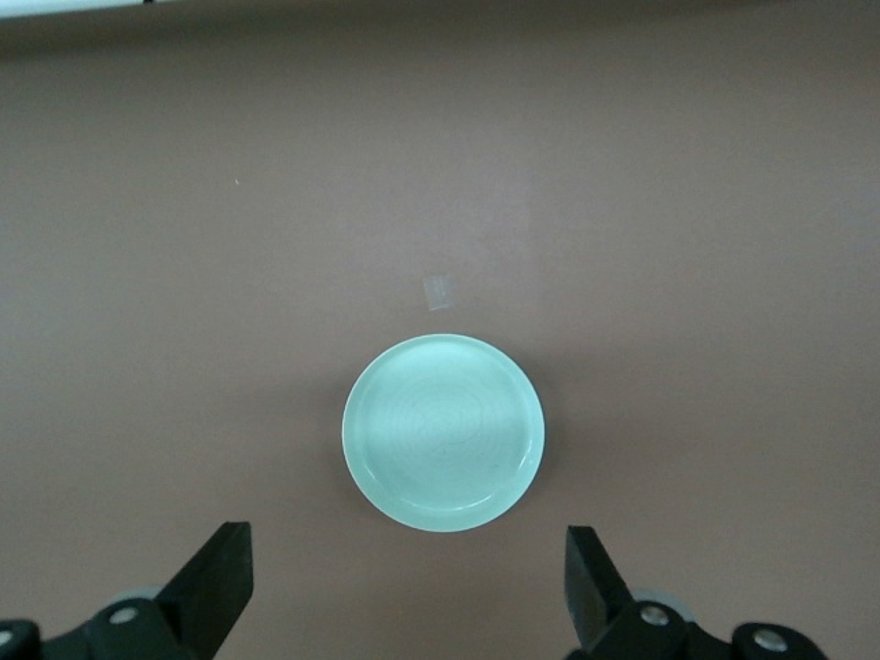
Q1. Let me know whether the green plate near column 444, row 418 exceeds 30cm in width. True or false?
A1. False.

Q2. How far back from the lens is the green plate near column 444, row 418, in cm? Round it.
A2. I'd say 50cm.

